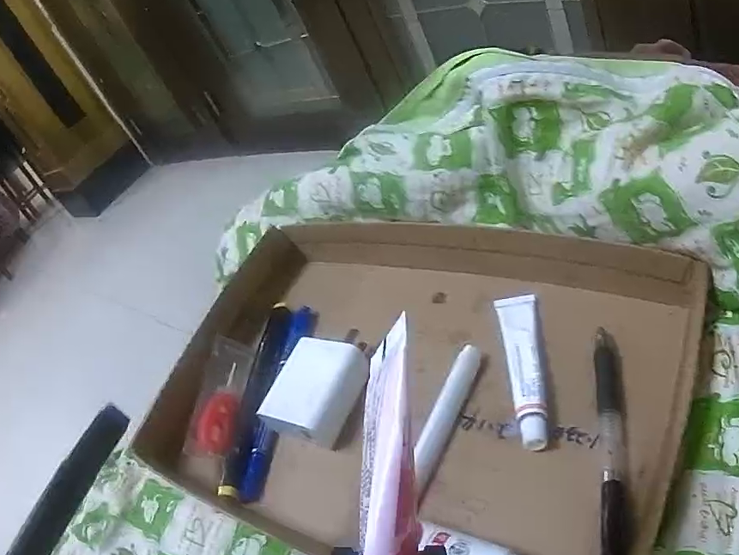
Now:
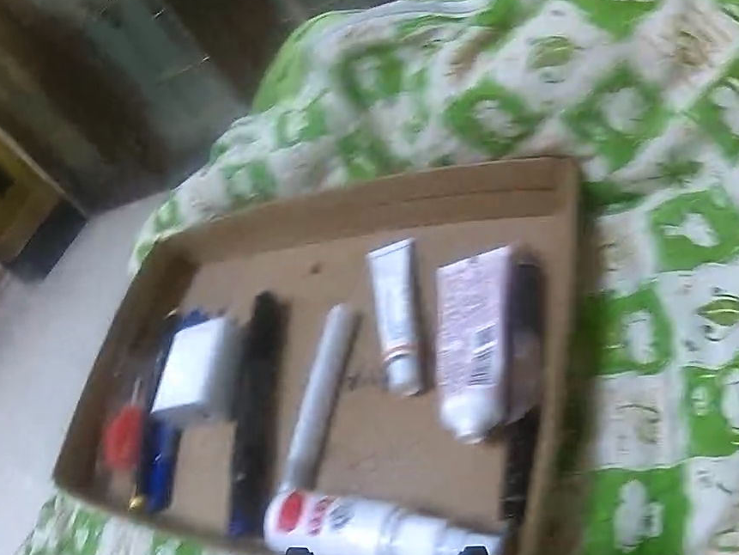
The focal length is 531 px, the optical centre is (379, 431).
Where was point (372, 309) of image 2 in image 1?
[502, 359]
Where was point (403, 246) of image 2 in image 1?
[531, 300]
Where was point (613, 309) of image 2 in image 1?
[715, 412]
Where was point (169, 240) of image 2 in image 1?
[286, 229]
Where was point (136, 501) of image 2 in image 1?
[225, 489]
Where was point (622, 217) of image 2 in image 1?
[738, 330]
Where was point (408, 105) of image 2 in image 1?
[561, 166]
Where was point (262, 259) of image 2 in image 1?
[381, 272]
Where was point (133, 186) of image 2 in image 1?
[206, 145]
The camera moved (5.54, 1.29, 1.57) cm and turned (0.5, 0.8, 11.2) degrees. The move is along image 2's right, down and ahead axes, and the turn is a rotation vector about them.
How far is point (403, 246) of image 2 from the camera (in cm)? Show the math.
In image 1: (531, 300)
Lens distortion: too large to triangulate
Estimated depth ~ 28.1 cm
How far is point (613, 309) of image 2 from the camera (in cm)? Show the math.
In image 1: (715, 412)
Lens distortion: too large to triangulate
Estimated depth ~ 20.5 cm
